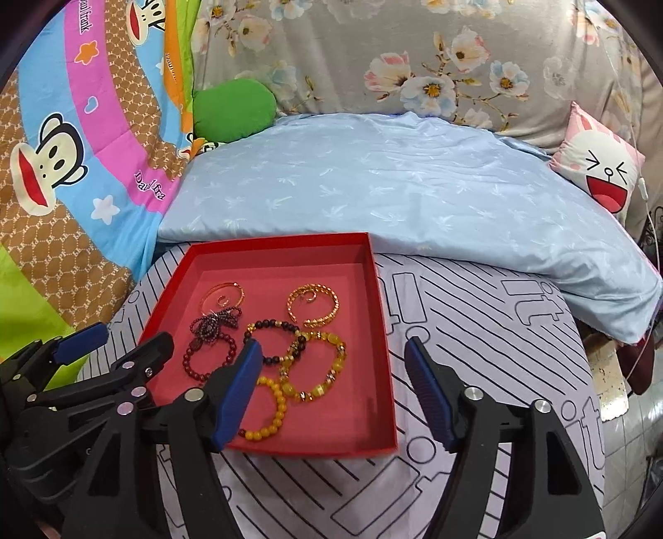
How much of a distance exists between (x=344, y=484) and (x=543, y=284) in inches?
14.48

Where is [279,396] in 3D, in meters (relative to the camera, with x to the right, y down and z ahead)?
(-0.047, 0.104, 0.206)

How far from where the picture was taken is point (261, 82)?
2.615 feet

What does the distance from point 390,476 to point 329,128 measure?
0.912 m

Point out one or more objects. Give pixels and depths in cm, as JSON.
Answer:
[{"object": "striped sheet", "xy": [477, 332], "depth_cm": 24.5}]

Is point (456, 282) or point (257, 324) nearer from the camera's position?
point (257, 324)

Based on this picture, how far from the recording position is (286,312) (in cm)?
28.5

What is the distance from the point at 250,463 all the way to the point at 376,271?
0.214m

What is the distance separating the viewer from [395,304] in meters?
0.282

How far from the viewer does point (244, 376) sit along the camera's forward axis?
0.302 ft

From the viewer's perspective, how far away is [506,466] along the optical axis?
0.454ft

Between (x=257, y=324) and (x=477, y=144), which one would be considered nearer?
(x=257, y=324)

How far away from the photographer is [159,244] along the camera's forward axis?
409 millimetres

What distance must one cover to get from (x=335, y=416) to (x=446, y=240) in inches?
9.90

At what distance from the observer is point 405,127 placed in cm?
75.6

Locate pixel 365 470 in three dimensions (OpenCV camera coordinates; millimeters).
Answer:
(26, 152, 161)

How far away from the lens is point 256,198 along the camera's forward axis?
0.414 meters

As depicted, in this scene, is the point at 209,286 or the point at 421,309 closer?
the point at 421,309
